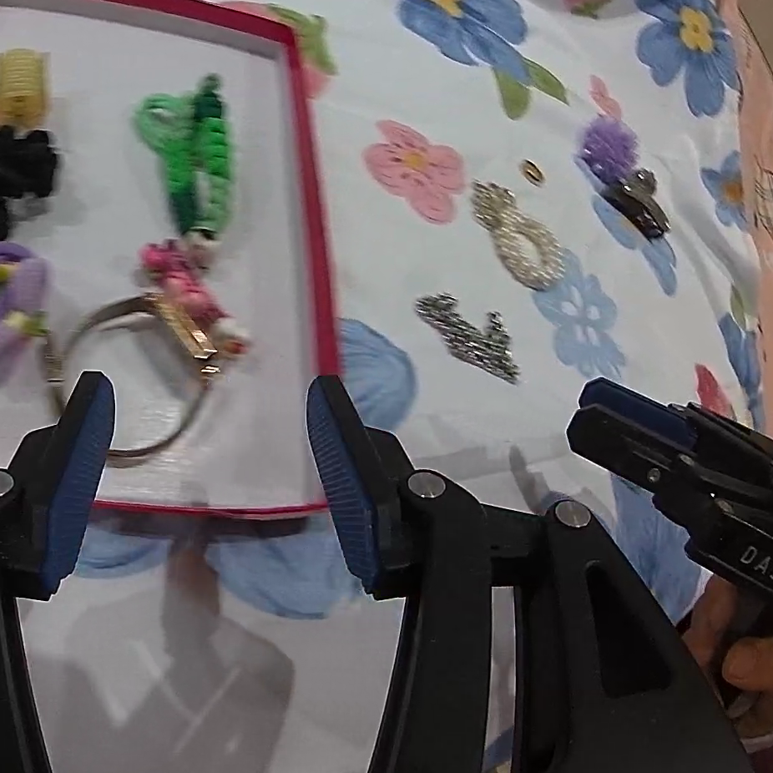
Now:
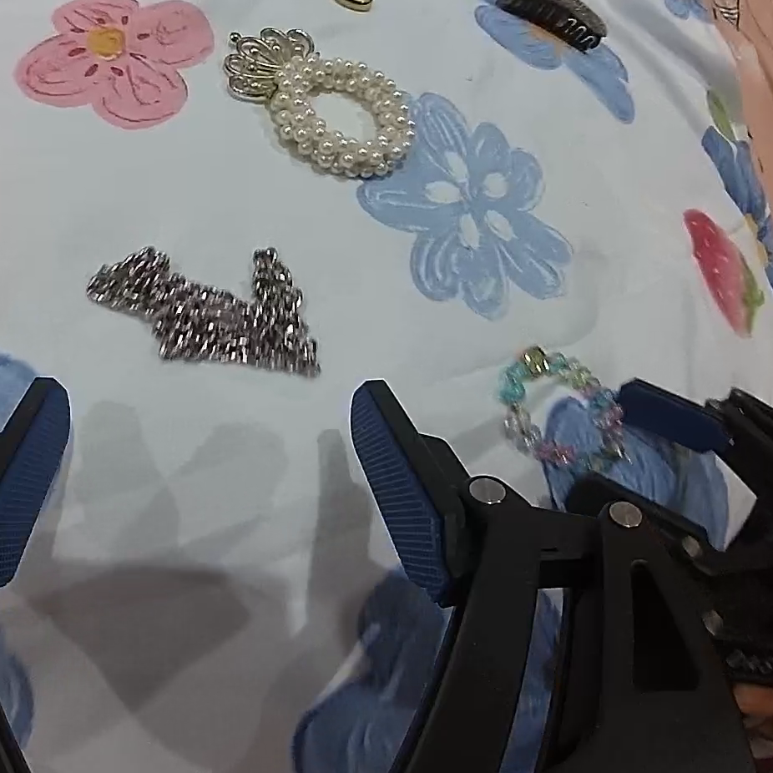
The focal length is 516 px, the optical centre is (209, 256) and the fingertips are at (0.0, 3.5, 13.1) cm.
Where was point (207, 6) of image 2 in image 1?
[462, 157]
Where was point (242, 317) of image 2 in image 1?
[485, 344]
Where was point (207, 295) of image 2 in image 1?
[470, 328]
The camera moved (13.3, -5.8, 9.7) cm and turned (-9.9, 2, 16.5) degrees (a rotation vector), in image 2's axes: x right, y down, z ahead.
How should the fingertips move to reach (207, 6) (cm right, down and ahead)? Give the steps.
In image 1: (462, 157)
Lens distortion: too large to triangulate
Depth ≈ 21.7 cm
Right of the camera ≈ -0.1 cm
Down from the camera ≈ -11.5 cm
From the fingertips = (right, down, depth) - fingertips = (-0.1, -11.5, 21.7) - (0.0, 3.5, 13.1) = (-0.1, -15.0, 8.6) cm
Between the fingers? no
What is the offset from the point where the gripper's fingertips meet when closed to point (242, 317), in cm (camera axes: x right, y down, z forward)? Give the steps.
In image 1: (485, 344)
Lens distortion: too large to triangulate
Depth ≈ 15.9 cm
Right of the camera = (x - centre x) × depth / focal length = (242 - 209) × 15.9 / 516 = 1.0 cm
Down from the camera = (y - centre y) × depth / focal length = (317 - 256) × 15.9 / 516 = 1.9 cm
From the fingertips = (right, down, depth) - fingertips = (1.0, 1.9, 15.9) - (0.0, 3.5, 13.1) = (1.0, -1.6, 2.8) cm
Between the fingers? no
